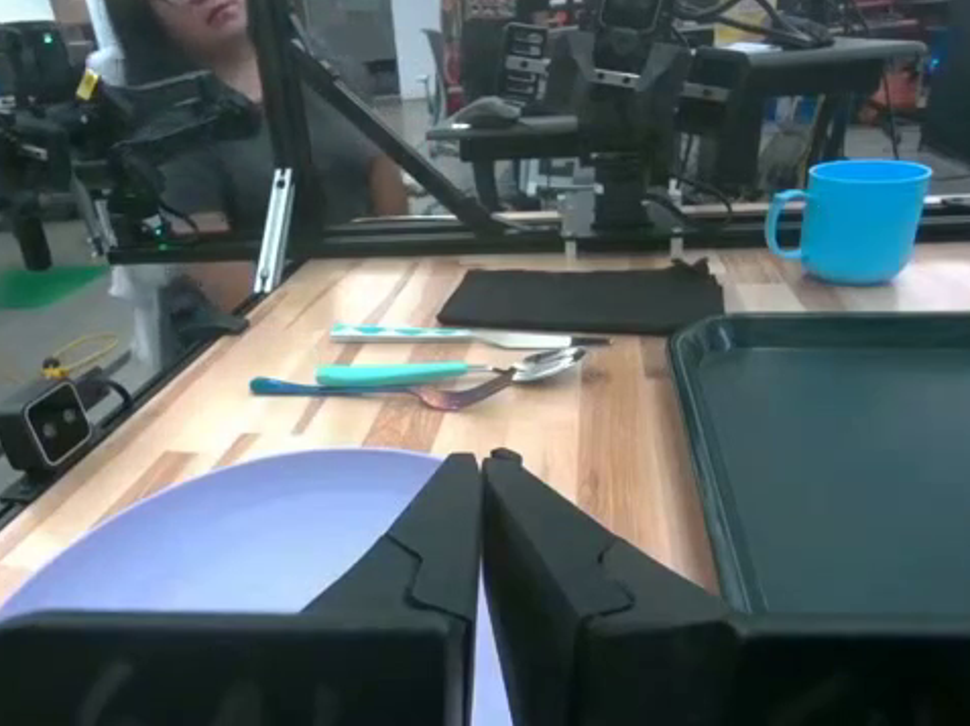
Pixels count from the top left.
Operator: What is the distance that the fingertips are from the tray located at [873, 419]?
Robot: Roughly 384mm
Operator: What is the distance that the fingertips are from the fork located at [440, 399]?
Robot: Roughly 351mm
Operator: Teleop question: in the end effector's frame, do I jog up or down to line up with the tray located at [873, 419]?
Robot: Down
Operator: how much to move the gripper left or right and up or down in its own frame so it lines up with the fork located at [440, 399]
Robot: 7mm to the right; 129mm down
